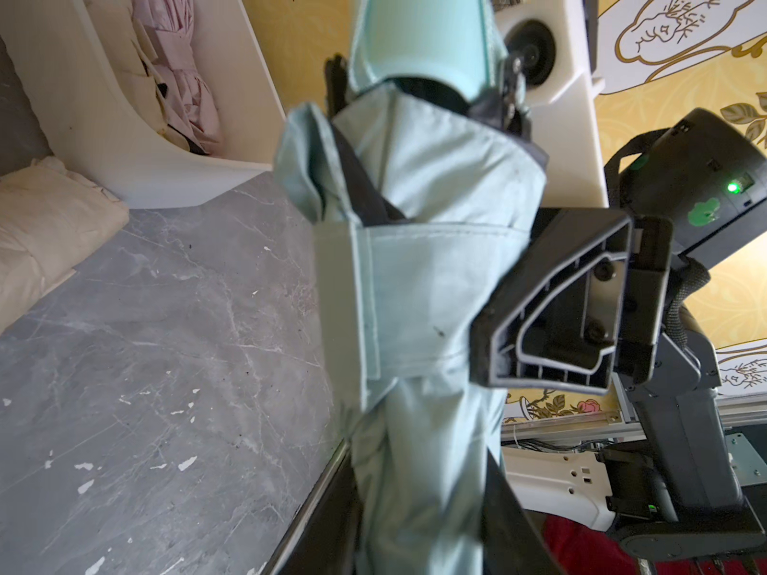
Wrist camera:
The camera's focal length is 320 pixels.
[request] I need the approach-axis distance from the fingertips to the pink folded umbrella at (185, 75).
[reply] 31.4 cm
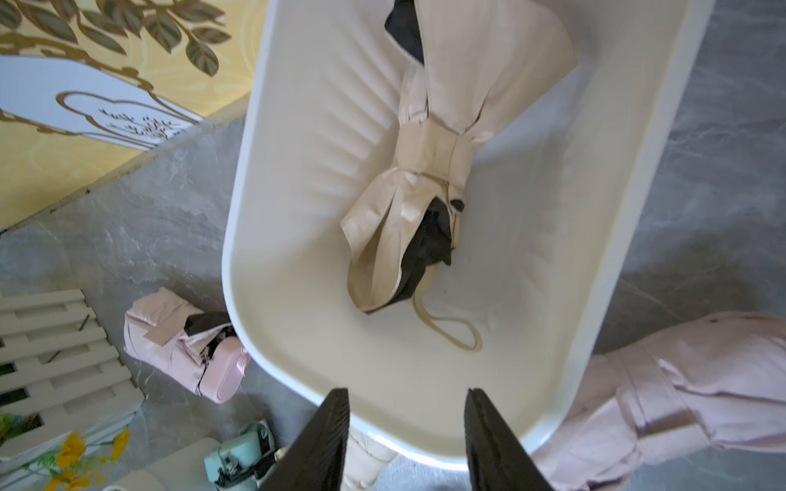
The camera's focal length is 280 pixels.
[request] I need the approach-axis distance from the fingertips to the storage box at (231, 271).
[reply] 6.0 cm
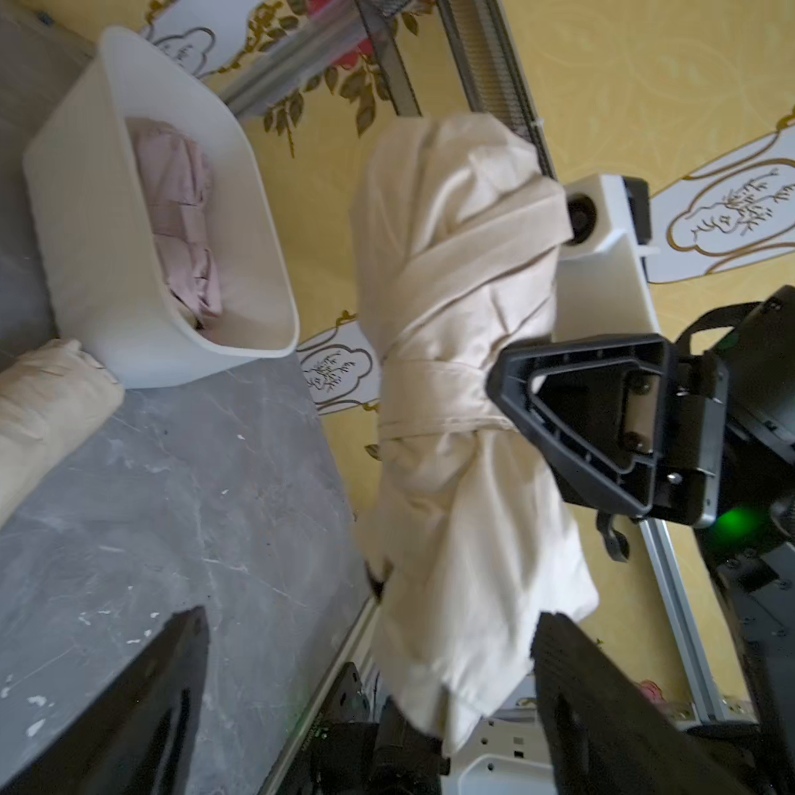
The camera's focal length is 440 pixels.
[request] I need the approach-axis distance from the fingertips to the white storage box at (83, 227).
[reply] 27.8 cm
